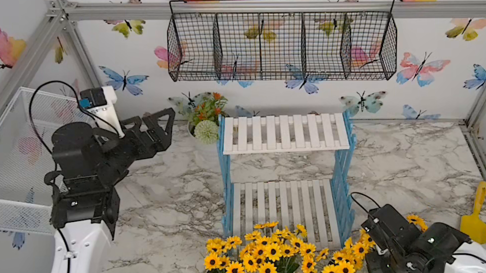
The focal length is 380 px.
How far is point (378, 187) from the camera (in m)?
1.074
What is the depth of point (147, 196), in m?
1.055
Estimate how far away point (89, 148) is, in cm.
55.4
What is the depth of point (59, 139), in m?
0.545
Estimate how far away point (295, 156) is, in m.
1.149
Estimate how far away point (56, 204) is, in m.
0.566
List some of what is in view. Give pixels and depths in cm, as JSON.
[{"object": "red green flower pot", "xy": [203, 127], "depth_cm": 99.3}, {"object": "blue white slatted shelf", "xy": [295, 171], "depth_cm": 111.4}]
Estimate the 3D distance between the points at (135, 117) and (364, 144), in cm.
70.5
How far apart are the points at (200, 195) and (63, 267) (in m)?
0.589
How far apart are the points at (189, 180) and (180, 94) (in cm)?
29.1
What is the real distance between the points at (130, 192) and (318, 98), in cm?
63.3
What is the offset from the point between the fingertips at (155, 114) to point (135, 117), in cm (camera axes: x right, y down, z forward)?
-4.5, 0.4, 1.3
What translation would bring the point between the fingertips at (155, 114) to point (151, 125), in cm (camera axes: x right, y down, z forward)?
2.2, 2.9, -9.1
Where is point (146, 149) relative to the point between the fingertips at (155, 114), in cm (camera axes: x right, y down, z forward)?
1.0, 7.0, -8.3
